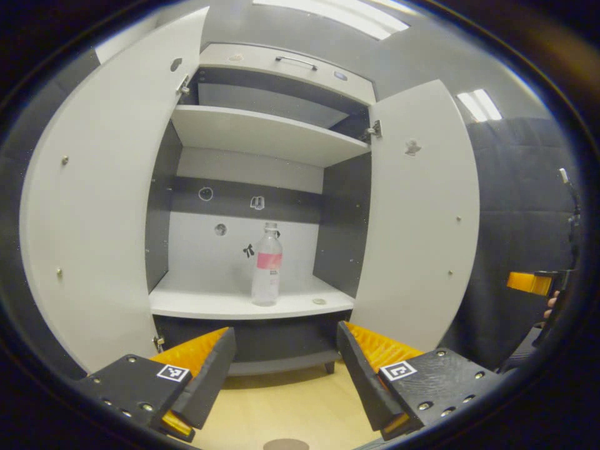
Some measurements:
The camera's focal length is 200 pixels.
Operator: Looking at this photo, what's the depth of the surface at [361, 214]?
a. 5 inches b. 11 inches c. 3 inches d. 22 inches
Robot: d
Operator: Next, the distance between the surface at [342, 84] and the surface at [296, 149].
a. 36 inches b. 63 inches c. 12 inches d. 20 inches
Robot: c
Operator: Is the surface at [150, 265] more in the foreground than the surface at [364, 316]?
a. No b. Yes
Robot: b
